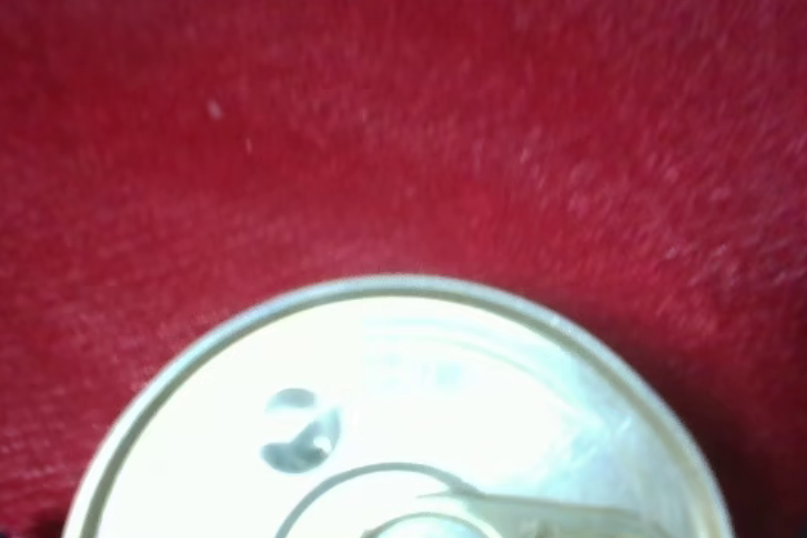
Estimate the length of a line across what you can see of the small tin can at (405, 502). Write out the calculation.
Physical span ≈ 6.6 cm
Edges: (74, 502), (721, 502)
Apparent span = 721 - 74 = 647 px
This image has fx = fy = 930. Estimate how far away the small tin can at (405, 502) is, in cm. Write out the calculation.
Depth = focal length × physical span / apparent span = 930 × 6.6 / 647 = 9.5 cm
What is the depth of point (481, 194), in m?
0.13
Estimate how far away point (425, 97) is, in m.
0.13
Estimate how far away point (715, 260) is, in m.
0.13
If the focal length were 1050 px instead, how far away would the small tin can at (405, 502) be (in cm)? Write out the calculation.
Depth = focal length × physical span / apparent span = 1050 × 6.6 / 647 = 10.7 cm
